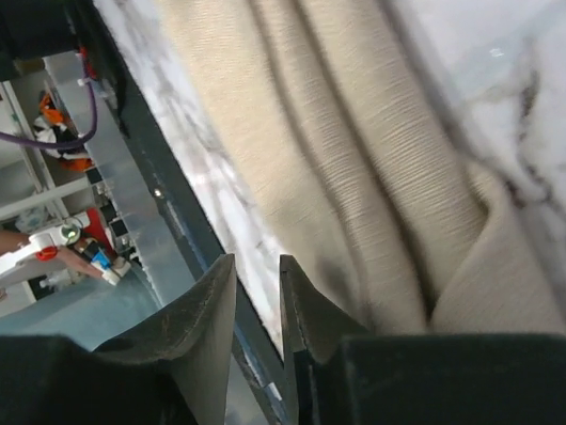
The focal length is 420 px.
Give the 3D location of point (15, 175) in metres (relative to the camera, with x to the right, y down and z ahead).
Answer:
(-1.346, -0.185, 2.062)

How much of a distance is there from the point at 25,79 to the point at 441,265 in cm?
262.6

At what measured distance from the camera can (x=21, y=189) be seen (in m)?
2.056

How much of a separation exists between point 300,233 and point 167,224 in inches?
12.56

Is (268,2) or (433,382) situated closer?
(433,382)

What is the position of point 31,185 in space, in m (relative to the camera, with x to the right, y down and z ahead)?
(-1.247, -0.135, 2.036)

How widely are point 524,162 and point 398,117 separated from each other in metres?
0.027

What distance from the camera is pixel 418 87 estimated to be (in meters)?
0.096

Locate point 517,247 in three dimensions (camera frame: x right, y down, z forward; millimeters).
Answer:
(48, 7, 87)

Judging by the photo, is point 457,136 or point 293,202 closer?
point 457,136

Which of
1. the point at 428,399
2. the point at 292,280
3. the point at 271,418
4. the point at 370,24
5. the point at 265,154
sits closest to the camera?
the point at 428,399

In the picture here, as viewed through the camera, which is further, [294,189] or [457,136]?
[294,189]

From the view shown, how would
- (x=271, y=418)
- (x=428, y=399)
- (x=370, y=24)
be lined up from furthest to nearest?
(x=271, y=418) > (x=370, y=24) > (x=428, y=399)

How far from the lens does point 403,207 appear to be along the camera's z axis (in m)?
0.101

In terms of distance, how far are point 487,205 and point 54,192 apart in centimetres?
222.1

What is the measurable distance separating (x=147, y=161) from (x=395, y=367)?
15.17 inches

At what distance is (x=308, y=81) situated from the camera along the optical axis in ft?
0.348

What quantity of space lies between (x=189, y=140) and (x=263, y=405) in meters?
0.265

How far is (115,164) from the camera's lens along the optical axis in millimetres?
586

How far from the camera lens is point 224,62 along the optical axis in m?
0.140

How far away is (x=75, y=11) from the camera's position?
1.186ft

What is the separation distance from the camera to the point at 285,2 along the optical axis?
0.106 m

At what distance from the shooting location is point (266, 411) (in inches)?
15.63
